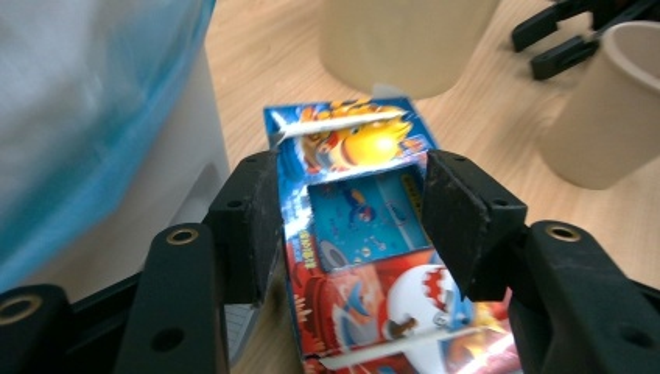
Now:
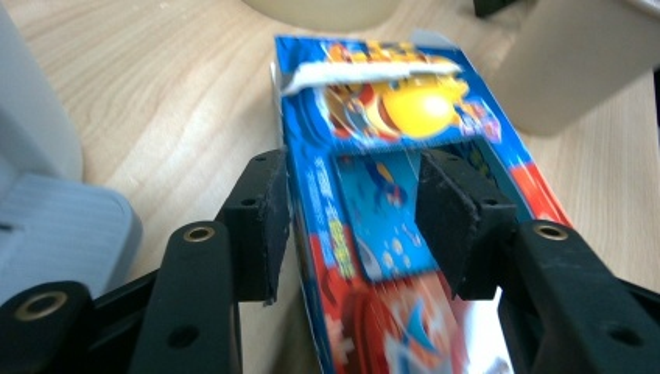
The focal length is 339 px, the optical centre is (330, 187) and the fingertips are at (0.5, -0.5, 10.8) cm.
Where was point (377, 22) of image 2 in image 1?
[445, 88]
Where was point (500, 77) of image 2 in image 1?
[553, 133]
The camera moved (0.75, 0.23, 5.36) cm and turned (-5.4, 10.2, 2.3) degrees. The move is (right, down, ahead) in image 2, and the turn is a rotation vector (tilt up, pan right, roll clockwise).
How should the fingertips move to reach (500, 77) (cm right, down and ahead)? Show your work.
Match in image 1: (553, 133)
Lens distortion: small
Corrected for the turn = (553, 133) rotated by (5.4, -10.2, -2.3) degrees = (475, 99)
Shift in x = 475 - 500 = -25 px
Pixels from centre = 475 - 330 = 145 px
Depth = (focal length × move right - pixels from centre × move ahead) / shift = (339 × 0.75 - 145 × 5.36) / (-25) = (254.25 - 777.2) / (-25) = -522.95 / (-25) = 20.9 cm
Right of the camera = (x - centre x) × depth / focal length = (500 - 330) × 20.9 / 339 = 10.5 cm
Down from the camera = (y - centre y) × depth / focal length = (77 - 187) × 20.9 / 339 = -6.8 cm
From the fingertips = (right, down, depth) - fingertips = (10.5, -6.8, 20.9) - (0.5, -0.5, 10.8) = (10.0, -6.3, 10.1) cm
If I closed now, would that point be between the fingertips? no
